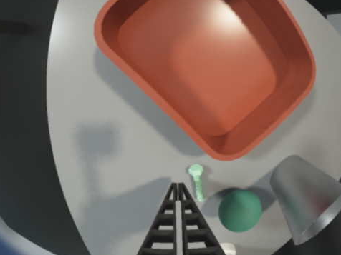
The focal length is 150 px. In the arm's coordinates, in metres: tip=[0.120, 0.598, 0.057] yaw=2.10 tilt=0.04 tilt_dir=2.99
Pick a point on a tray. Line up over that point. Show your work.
Tray: at (210, 51)
Spot straight below the gripper: (176, 170)
Error right in the image ≈ 0.026 m
Error up in the image ≈ 0.117 m
Image right, in the arm's axes = (cos(yaw), sin(yaw)) = (cos(2.10), sin(2.10)) = (-0.505, 0.863)
Image up, in the arm's axes = (-sin(yaw), cos(yaw)) = (-0.863, -0.505)
Move = error right · image right + error up · image up = 0.026 · (-0.505, 0.863) + 0.117 · (-0.863, -0.505) = (-0.114, -0.037) m
Target = tip + move = (0.120, 0.598) + (-0.114, -0.037) = (0.006, 0.561) m
Distance to move = √((-0.114)² + (-0.037)²) = 0.120 m
Lined up already (within 0.02 m)? 0.120 ≥ 0.02, so no
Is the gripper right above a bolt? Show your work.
Bolt: at (196, 172)
Spot straight below the gripper: (176, 170)
Error right in the image ≈ 0.019 m
Error up in the image ≈ 0.007 m
Image right, in the arm's axes = (cos(yaw), sin(yaw)) = (cos(2.10), sin(2.10)) = (-0.505, 0.863)
Image up, in the arm's axes = (-sin(yaw), cos(yaw)) = (-0.863, -0.505)
Move = error right · image right + error up · image up = 0.019 · (-0.505, 0.863) + 0.007 · (-0.863, -0.505) = (-0.016, 0.013) m
Target = tip + move = (0.120, 0.598) + (-0.016, 0.013) = (0.104, 0.611) m
Distance to move = √((-0.016)² + 0.013²) = 0.021 m
Lined up (within 0.02 m)? 0.021 ≥ 0.02, so no
